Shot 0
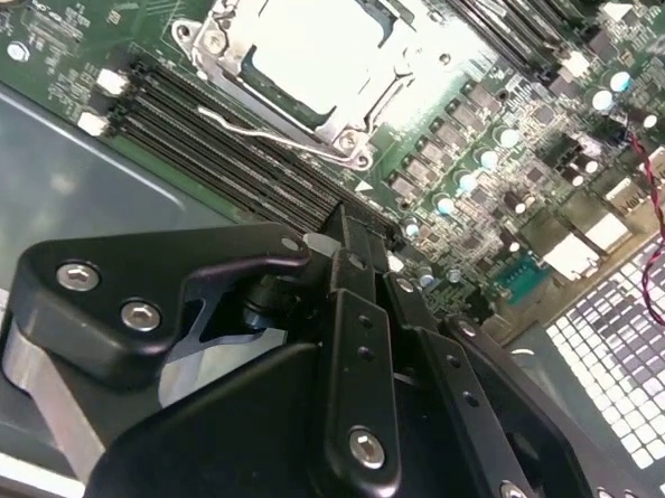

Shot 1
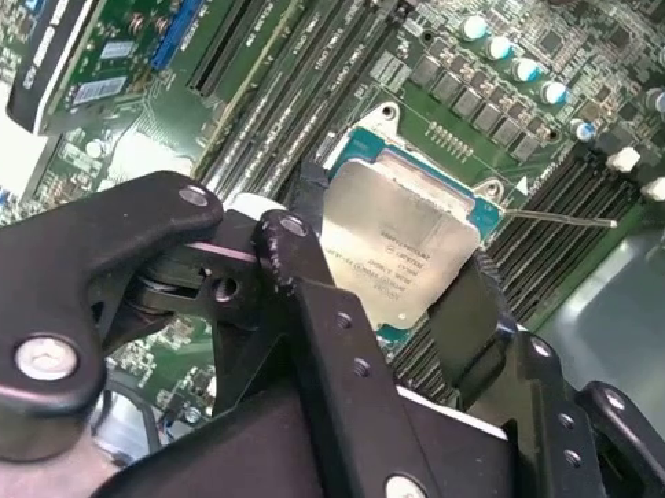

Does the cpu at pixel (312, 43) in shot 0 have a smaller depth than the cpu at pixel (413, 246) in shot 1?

No

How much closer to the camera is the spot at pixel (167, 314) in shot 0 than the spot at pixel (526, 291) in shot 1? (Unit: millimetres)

178 millimetres

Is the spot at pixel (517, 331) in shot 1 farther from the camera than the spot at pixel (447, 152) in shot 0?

No

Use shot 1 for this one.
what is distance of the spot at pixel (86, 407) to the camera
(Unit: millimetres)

About 61 millimetres

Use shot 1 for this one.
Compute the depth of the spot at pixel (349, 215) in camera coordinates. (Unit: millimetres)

About 144 millimetres

